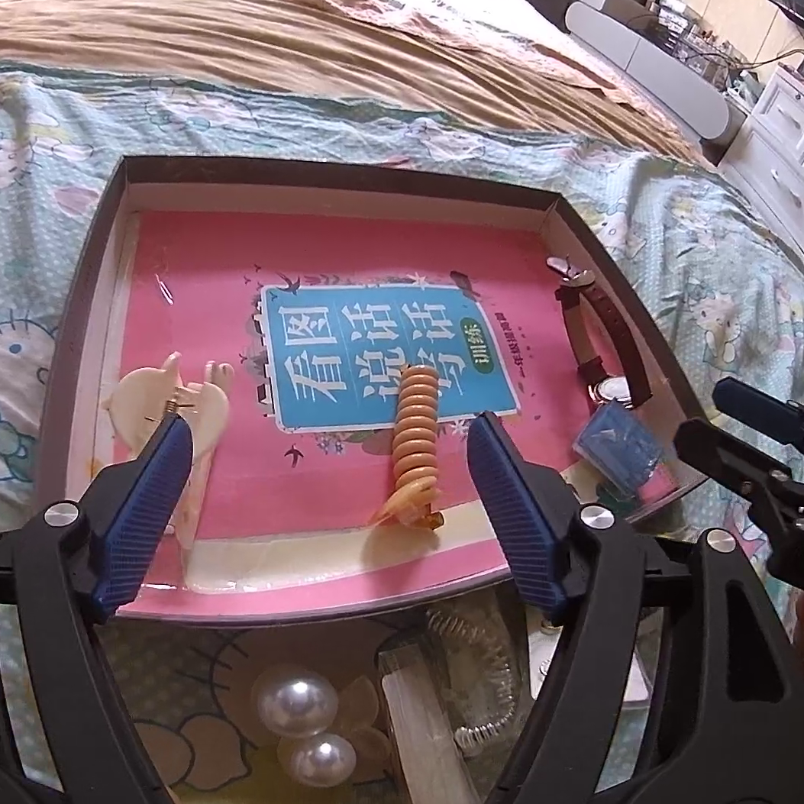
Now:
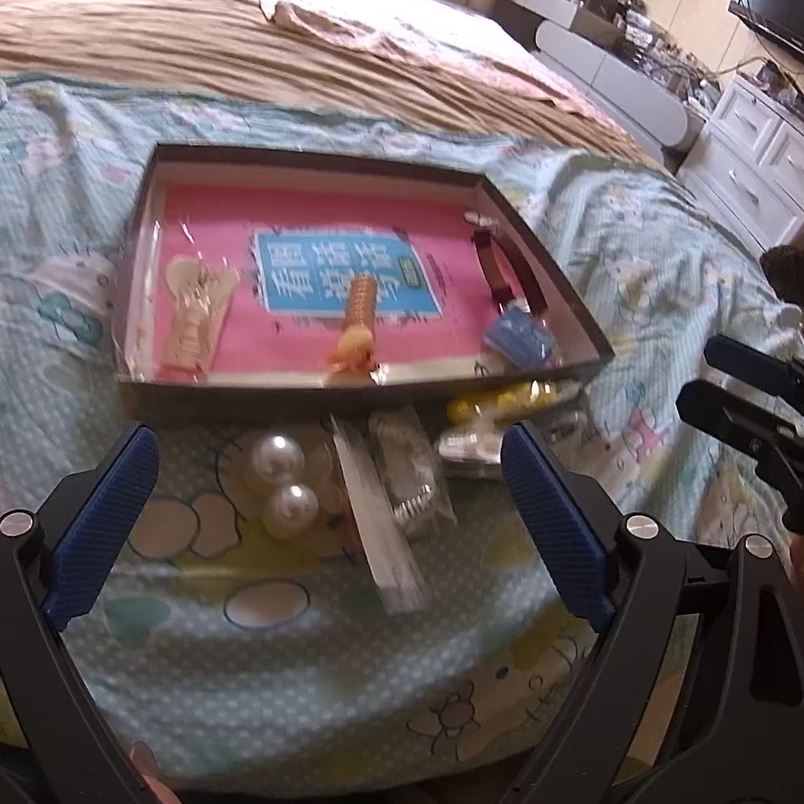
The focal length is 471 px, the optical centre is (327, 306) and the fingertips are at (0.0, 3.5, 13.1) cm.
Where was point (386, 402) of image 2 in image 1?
[453, 592]
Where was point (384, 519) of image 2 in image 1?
[441, 750]
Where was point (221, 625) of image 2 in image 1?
out of view
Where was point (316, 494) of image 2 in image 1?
[352, 744]
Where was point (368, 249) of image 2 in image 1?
[421, 311]
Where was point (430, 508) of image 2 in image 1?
[503, 733]
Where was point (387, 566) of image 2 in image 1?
[437, 799]
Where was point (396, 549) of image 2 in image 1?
[453, 781]
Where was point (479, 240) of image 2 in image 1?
[566, 297]
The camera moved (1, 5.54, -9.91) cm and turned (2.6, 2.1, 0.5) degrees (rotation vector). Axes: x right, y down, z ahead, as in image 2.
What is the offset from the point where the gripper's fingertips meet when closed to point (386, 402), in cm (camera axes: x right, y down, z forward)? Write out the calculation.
Same point in image 1: (453, 592)
Lens distortion: too large to triangulate
Depth by eye ≈ 23.2 cm
Right of the camera = (x − centre x) × depth ÷ focal length = (386 − 327) × 23.2 ÷ 471 = 2.9 cm
Down from the camera = (y − centre y) × depth ÷ focal length = (402 − 306) × 23.2 ÷ 471 = 4.7 cm
From the fingertips = (right, down, depth) − fingertips = (2.9, 4.7, 23.2) − (0.0, 3.5, 13.1) = (2.9, 1.2, 10.1) cm
Would the fingertips close on that exact spot? no
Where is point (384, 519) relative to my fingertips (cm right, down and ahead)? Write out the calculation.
Same point in image 1: (441, 750)
Lens distortion: too large to triangulate
Depth by eye ≈ 18.0 cm
Right of the camera ≈ 2.4 cm
Down from the camera ≈ 8.8 cm
From the fingertips = (right, down, depth) − fingertips = (2.4, 8.8, 18.0) − (0.0, 3.5, 13.1) = (2.4, 5.3, 4.9) cm
Would the fingertips close on that exact spot? no
